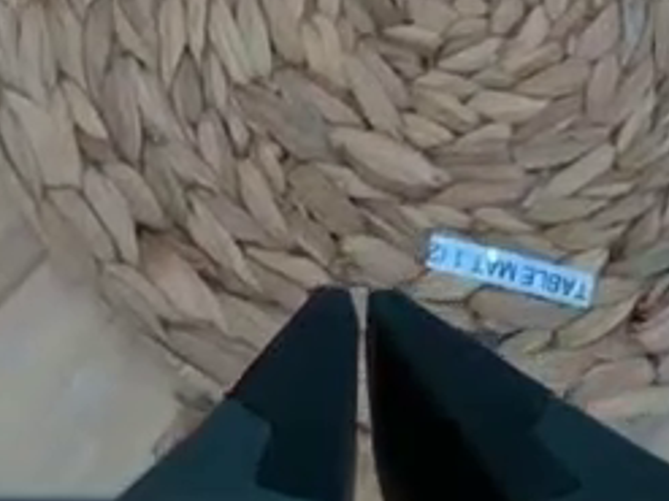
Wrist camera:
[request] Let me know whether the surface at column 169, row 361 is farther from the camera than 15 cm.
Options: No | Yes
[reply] Yes
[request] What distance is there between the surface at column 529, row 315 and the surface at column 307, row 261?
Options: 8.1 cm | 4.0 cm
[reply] 8.1 cm
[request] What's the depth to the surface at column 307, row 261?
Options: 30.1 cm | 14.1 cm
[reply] 30.1 cm
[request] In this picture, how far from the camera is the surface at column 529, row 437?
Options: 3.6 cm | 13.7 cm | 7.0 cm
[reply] 7.0 cm
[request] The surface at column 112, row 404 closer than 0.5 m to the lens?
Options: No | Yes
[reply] Yes
